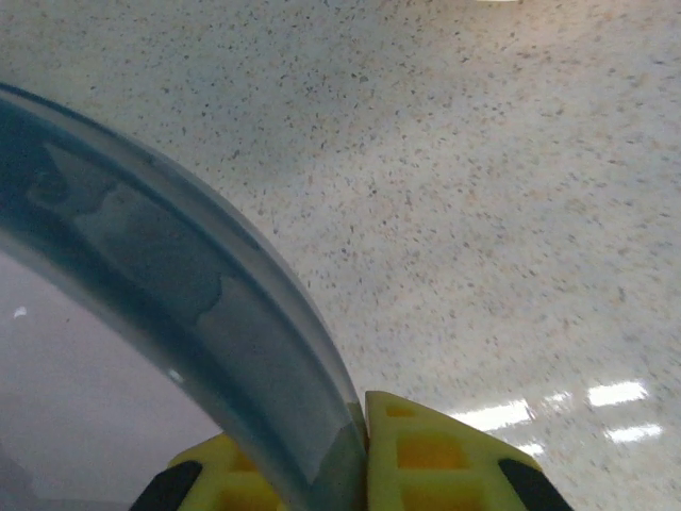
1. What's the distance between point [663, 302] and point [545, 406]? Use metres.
0.087 metres.
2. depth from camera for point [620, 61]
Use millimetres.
213 millimetres.
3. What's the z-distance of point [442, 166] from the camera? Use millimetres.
249 millimetres.
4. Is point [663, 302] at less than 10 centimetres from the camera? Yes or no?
No.
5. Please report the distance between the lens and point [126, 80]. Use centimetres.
31.2 centimetres.
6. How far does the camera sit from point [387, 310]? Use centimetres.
27.2 centimetres.
